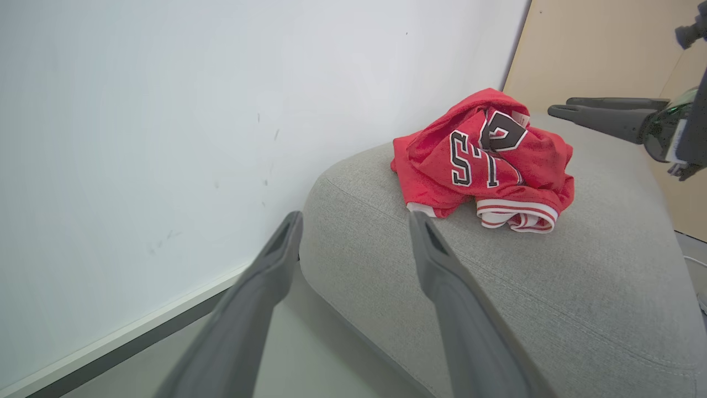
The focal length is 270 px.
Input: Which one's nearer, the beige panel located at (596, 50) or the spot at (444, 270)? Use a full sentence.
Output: From the camera's viewpoint, the closer of the beige panel located at (596, 50) and the spot at (444, 270) is the spot at (444, 270).
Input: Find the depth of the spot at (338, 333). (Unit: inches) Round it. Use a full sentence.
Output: The spot at (338, 333) lies at roughly 21 in from the camera.
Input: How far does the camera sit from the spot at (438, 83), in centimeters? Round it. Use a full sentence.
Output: The depth of the spot at (438, 83) is 85 cm.
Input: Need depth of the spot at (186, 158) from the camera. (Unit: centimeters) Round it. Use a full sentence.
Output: Measured from the camera, the spot at (186, 158) is 40 cm away.
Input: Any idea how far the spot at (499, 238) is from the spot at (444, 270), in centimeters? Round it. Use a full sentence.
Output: The distance of the spot at (499, 238) from the spot at (444, 270) is about 27 cm.
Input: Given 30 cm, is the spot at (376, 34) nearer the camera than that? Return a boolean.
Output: false
